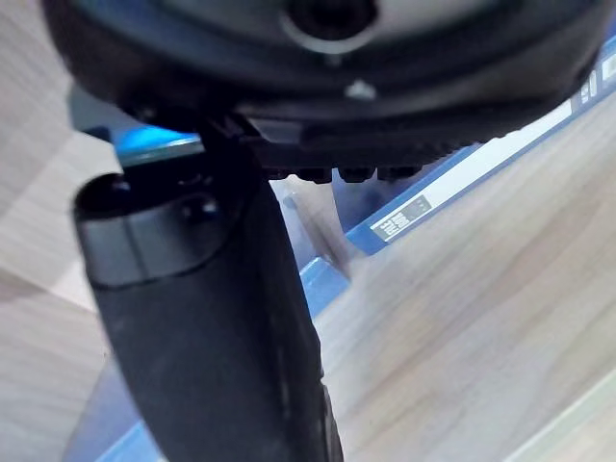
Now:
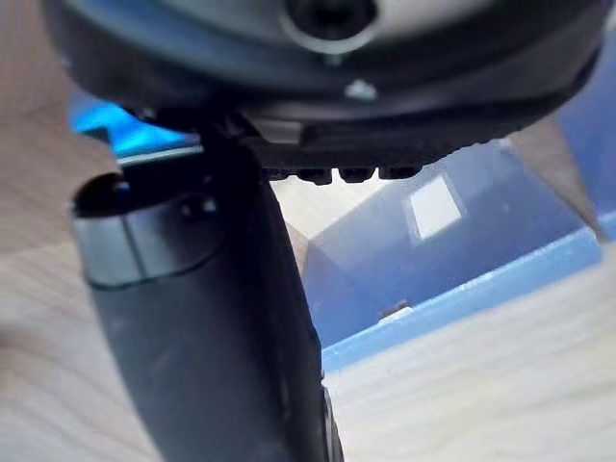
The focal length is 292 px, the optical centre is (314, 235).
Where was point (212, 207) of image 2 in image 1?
on the gripper
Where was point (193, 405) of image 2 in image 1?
moved
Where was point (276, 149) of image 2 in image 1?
on the gripper
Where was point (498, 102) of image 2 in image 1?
on the gripper
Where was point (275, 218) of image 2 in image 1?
on the gripper
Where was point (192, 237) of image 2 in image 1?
on the gripper
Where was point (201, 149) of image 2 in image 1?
on the gripper
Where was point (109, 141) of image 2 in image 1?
on the gripper
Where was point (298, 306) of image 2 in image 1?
on the gripper
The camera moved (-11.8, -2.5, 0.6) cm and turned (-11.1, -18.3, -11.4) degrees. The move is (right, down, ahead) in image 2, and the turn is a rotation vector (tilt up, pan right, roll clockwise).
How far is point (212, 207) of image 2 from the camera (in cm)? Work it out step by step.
Match in image 1: it moves with the camera, so can't triangulate
Depth ≈ 4.3 cm
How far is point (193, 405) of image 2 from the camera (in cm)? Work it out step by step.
Match in image 1: it moved, so can't triangulate
Depth ≈ 5.0 cm
